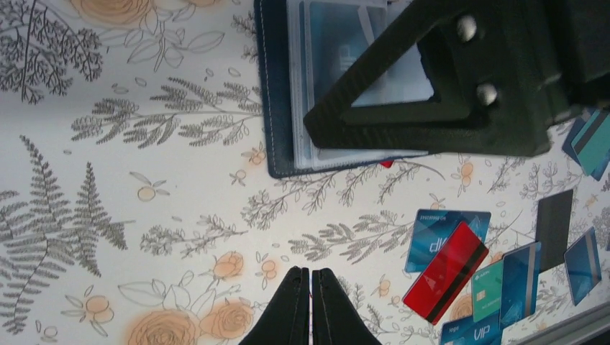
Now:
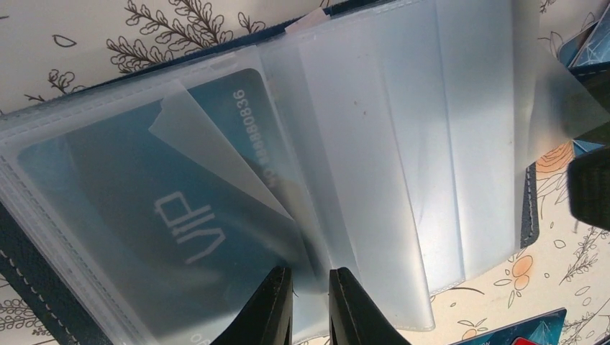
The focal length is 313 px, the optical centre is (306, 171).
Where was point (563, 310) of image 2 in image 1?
[489, 214]
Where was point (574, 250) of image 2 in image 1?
[496, 171]
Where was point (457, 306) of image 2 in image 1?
[429, 182]
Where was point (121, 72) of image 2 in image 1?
out of view
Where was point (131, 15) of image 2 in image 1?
out of view
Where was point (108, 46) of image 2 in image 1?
out of view
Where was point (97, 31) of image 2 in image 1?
out of view
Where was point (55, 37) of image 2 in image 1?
out of view
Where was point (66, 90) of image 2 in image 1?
out of view
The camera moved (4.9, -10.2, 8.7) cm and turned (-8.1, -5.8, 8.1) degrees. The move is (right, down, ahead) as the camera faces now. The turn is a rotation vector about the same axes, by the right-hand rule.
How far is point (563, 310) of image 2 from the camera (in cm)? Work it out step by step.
Match in image 1: (489, 214)
Lens distortion: small
Corrected for the turn = (489, 214) rotated by (8.1, 5.8, -8.1) degrees = (535, 141)
Disparity in y = 141 - 310 = -169 px
Pixels from centre = 141 - 171 = -30 px
Depth = (focal length * move down - pixels from centre * move ahead) / disparity = (313 * (-10.2) - (-30) * 8.7) / (-169) = (-3192.6 - (-261)) / (-169) = -2931.6 / (-169) = 17.3 cm
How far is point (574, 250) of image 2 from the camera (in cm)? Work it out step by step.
Match in image 1: (496, 171)
Lens distortion: small
Corrected for the turn = (496, 171) rotated by (8.1, 5.8, -8.1) degrees = (541, 93)
Disparity in y = 93 - 250 = -157 px
Pixels from centre = 93 - 171 = -78 px
Depth = (focal length * move down - pixels from centre * move ahead) / disparity = (313 * (-10.2) - (-78) * 8.7) / (-157) = (-3192.6 - (-678.6)) / (-157) = -2514 / (-157) = 16.0 cm
